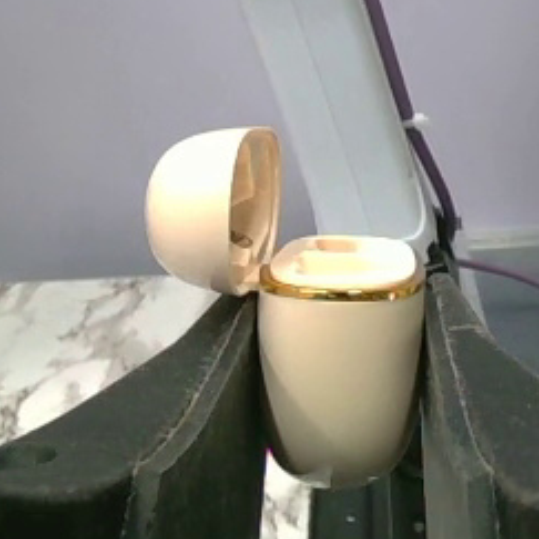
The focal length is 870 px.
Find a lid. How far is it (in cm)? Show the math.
Position in the image: (214, 189)
Edges: (214, 131), (214, 289)
Apparent span = 289 - 131 = 158 px
Physical span ≈ 2.4 cm
Depth = focal length × physical span / apparent span = 870 × 2.4 / 158 = 13.2 cm
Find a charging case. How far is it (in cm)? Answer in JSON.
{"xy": [342, 298], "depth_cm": 12.0}
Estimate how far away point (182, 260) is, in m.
0.129
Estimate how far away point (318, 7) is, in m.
0.382
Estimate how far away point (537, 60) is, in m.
0.732
